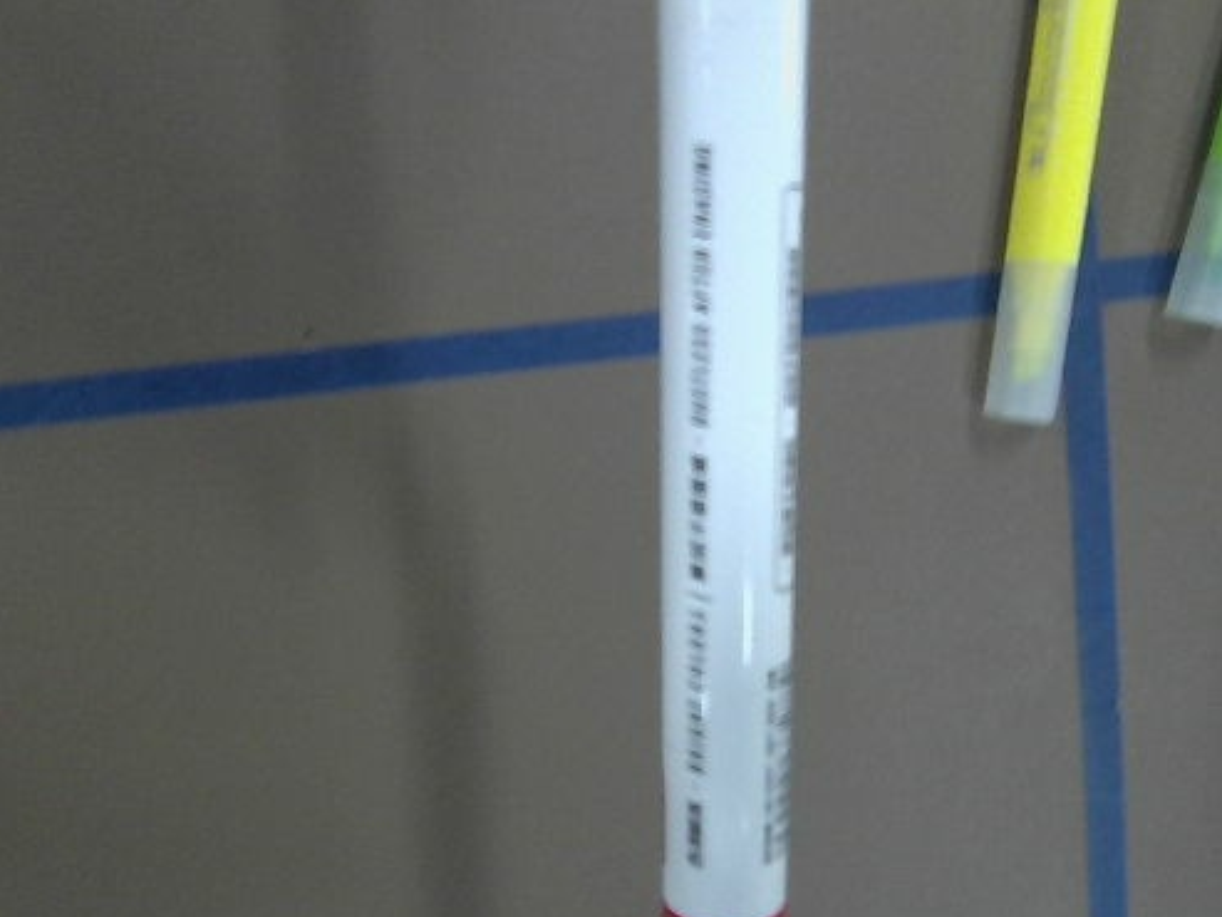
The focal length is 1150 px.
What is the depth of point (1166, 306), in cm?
26.8
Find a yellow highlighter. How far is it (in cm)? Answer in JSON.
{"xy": [1081, 87], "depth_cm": 24.9}
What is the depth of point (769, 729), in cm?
12.8
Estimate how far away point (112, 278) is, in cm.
25.3
